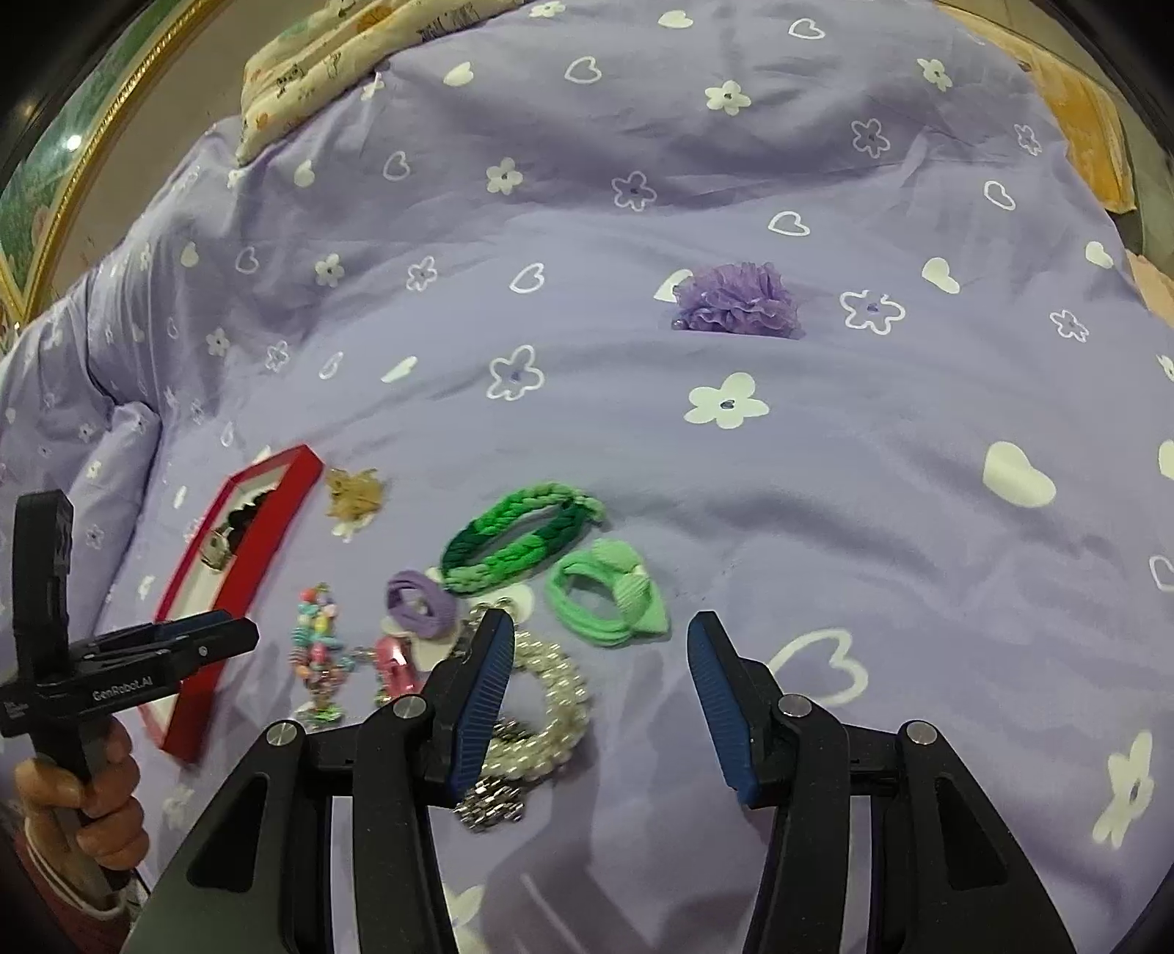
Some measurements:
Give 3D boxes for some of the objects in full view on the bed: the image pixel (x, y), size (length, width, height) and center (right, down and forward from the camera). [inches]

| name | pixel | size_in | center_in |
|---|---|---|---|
| purple hair tie | [432, 614] | [1.8, 1.0, 0.9] | [-2.9, 2.3, 7.6] |

